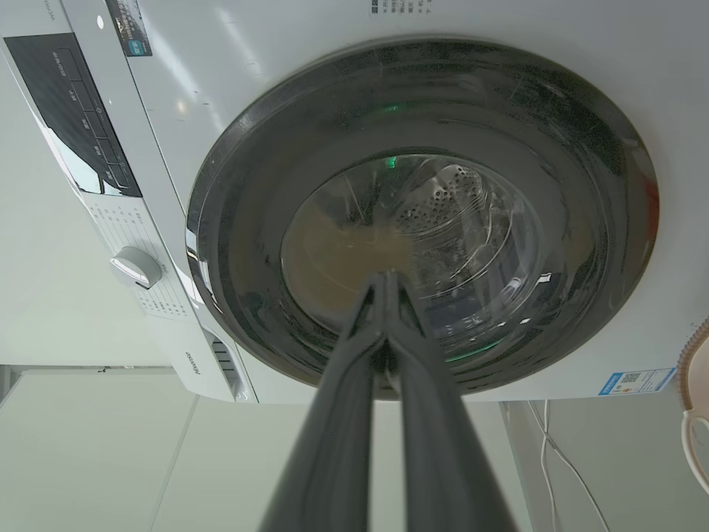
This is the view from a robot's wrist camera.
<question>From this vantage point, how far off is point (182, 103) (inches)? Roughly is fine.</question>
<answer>13 in</answer>
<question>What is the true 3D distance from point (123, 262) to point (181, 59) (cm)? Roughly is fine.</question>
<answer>25 cm</answer>
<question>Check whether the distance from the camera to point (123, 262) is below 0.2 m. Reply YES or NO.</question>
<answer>NO</answer>
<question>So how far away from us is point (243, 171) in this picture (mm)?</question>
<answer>316 mm</answer>
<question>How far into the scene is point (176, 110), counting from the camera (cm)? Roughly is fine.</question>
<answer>33 cm</answer>
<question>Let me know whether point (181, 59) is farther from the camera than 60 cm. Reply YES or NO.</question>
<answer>NO</answer>
